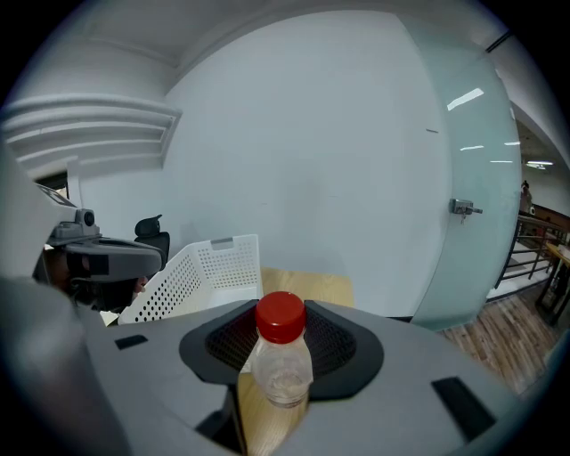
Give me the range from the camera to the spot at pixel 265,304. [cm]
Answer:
9.1 centimetres
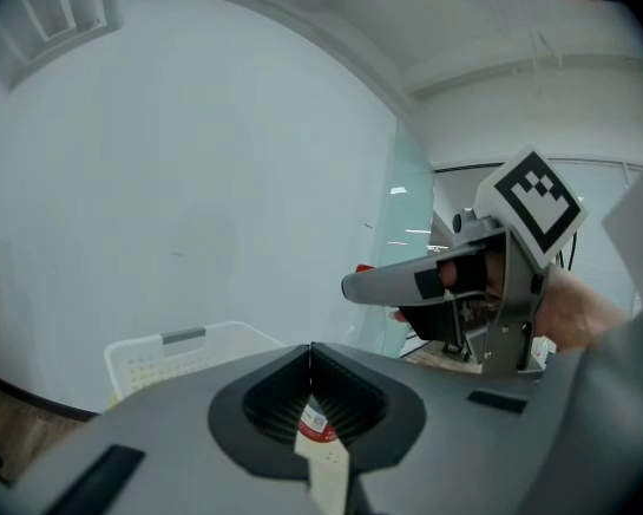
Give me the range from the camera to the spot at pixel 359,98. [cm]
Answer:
101.6 centimetres
